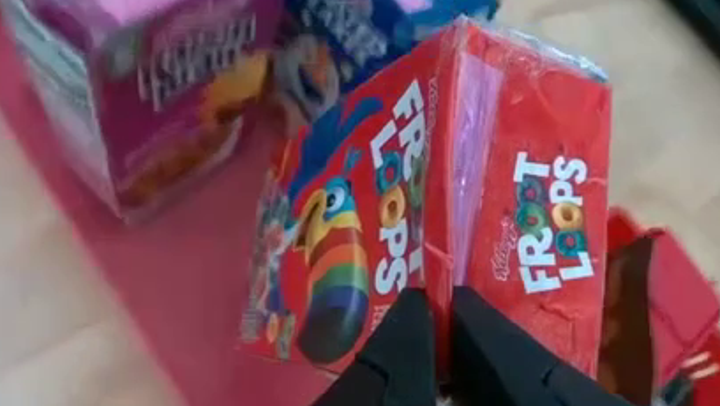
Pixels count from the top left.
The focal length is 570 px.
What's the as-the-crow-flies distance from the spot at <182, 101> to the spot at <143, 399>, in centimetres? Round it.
About 12 centimetres apart.
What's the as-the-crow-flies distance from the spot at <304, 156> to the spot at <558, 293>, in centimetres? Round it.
About 9 centimetres apart.
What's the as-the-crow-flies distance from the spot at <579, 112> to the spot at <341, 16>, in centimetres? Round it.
About 12 centimetres apart.
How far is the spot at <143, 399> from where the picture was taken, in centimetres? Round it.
It's 23 centimetres away.
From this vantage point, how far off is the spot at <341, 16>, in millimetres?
I'd say 223 millimetres.
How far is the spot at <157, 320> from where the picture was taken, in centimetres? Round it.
It's 24 centimetres away.
